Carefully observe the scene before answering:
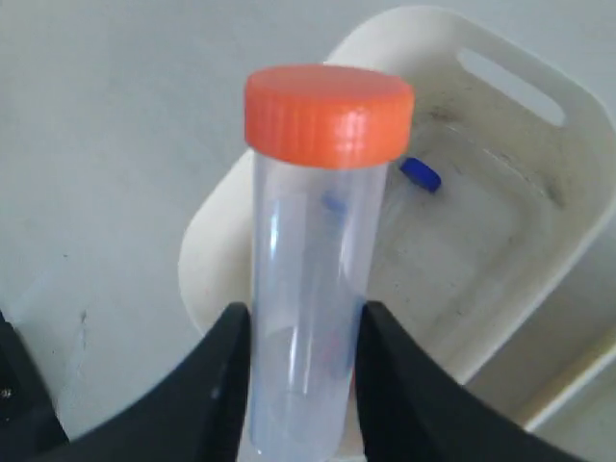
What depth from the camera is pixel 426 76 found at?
0.35m

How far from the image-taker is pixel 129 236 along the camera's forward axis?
50.8cm

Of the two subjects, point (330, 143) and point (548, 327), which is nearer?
point (330, 143)

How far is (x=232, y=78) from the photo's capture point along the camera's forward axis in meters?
0.51

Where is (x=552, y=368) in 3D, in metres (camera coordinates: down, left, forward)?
(0.112, -0.174, 0.340)

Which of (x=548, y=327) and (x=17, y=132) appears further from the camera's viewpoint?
(x=17, y=132)

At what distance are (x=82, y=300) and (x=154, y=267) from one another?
95 millimetres

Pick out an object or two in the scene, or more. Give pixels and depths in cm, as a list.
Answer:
- orange cap (327, 115): 8.0 cm

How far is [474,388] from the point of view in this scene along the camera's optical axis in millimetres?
354

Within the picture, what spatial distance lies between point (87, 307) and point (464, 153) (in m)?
0.41

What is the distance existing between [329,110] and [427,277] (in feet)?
1.07

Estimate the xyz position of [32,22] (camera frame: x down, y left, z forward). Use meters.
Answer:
(-0.258, 0.376, 0.656)

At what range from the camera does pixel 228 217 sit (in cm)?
33.3

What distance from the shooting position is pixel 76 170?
56.0 cm

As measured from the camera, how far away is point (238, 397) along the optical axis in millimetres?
93

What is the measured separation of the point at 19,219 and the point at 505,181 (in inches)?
21.26

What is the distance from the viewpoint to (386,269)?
0.40 m

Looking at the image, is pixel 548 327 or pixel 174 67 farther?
pixel 174 67
